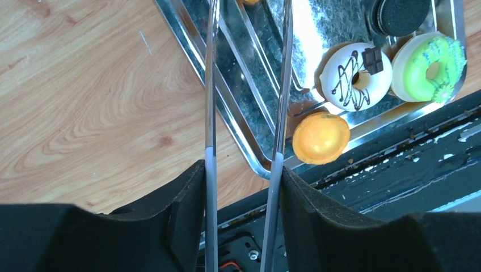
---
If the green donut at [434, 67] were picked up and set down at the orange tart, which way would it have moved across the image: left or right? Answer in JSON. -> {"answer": "left"}
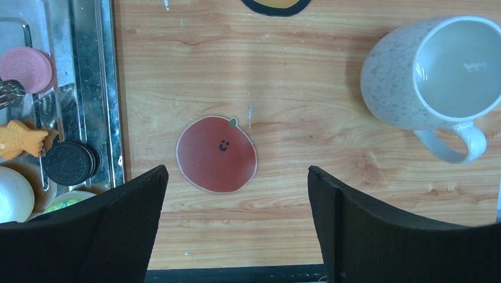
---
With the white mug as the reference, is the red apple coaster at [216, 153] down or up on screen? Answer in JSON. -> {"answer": "down"}
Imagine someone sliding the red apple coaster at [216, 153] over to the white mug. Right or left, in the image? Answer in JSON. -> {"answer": "right"}
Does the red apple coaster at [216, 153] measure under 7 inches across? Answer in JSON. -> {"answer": true}
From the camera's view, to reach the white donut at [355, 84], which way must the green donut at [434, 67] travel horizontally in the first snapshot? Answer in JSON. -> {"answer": "left"}
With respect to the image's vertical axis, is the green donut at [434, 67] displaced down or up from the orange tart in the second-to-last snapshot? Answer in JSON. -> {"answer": "up"}
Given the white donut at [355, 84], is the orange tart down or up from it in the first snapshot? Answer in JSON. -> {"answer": "down"}
